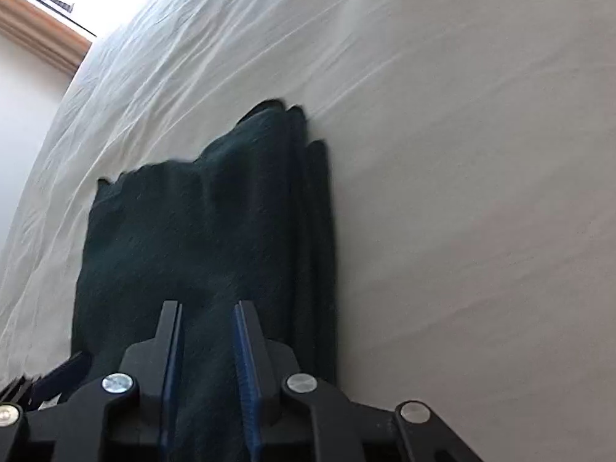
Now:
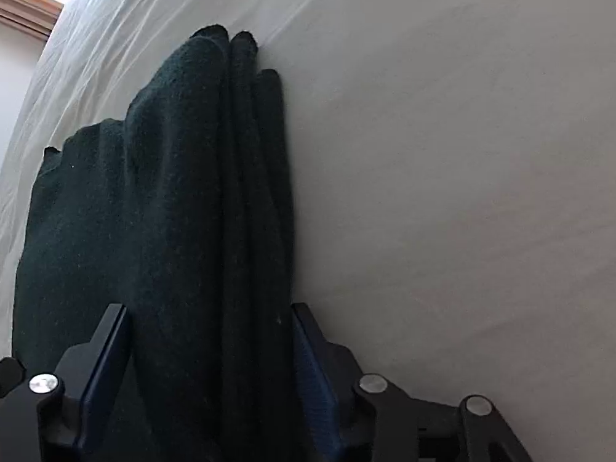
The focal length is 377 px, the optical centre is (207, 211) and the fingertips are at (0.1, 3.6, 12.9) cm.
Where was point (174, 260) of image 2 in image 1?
[263, 270]
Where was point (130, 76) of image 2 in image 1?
[184, 125]
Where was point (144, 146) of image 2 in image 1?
[229, 185]
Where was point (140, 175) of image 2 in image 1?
[224, 206]
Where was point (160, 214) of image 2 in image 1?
[250, 235]
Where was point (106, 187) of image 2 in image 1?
[183, 214]
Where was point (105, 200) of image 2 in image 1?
[183, 224]
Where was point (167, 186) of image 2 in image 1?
[255, 215]
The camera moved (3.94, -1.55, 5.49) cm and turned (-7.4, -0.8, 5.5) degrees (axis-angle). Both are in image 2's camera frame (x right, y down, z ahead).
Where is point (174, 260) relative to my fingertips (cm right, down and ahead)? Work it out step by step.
In image 1: (263, 270)
Lens distortion: small
With the camera's turn undone = (263, 270) rotated by (7.4, 0.8, -5.5) degrees = (271, 215)
Parallax in x = 271 - 174 = 97 px
Pixels from centre = 271 - 207 = 64 px
Depth = (focal length × move right - pixels from centre × move ahead) / parallax = (377 × 3.94 - 64 × 5.49) / 97 = (1485.38 - 351.36) / 97 = 1134.02 / 97 = 11.7 cm
Right of the camera = (x - centre x) × depth / focal length = (174 - 207) × 11.7 / 377 = -1.0 cm
Down from the camera = (y - centre y) × depth / focal length = (260 - 211) × 11.7 / 377 = 1.5 cm
From the fingertips = (right, down, depth) - fingertips = (-1.0, 1.5, 11.7) - (0.1, 3.6, 12.9) = (-1.1, -2.1, -1.2) cm
Would the fingertips close on that exact spot? no
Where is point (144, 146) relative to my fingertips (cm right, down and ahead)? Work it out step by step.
In image 1: (229, 185)
Lens distortion: small
With the camera's turn undone = (229, 185) rotated by (7.4, 0.8, -5.5) degrees = (230, 133)
Parallax in x = 230 - 144 = 86 px
Pixels from centre = 230 - 207 = 23 px
Depth = (focal length × move right - pixels from centre × move ahead) / parallax = (377 × 3.94 - 23 × 5.49) / 86 = (1485.38 - 126.27) / 86 = 1359.11 / 86 = 15.8 cm
Right of the camera = (x - centre x) × depth / focal length = (144 - 207) × 15.8 / 377 = -2.6 cm
Down from the camera = (y - centre y) × depth / focal length = (146 - 211) × 15.8 / 377 = -2.7 cm
From the fingertips = (right, down, depth) - fingertips = (-2.6, -2.7, 15.8) - (0.1, 3.6, 12.9) = (-2.7, -6.3, 2.9) cm
Would the fingertips close on that exact spot? no
